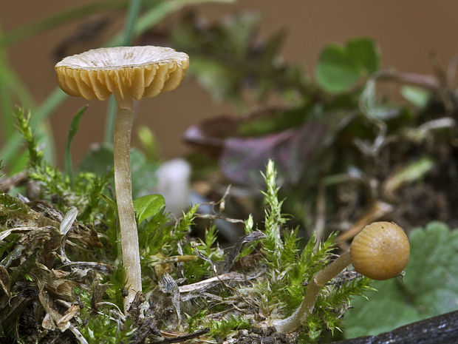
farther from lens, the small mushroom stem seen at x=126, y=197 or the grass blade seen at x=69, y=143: grass blade
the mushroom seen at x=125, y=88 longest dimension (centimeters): 3.6
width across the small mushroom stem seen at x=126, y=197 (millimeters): 2
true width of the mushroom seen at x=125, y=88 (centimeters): 1.6
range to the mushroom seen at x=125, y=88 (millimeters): 97
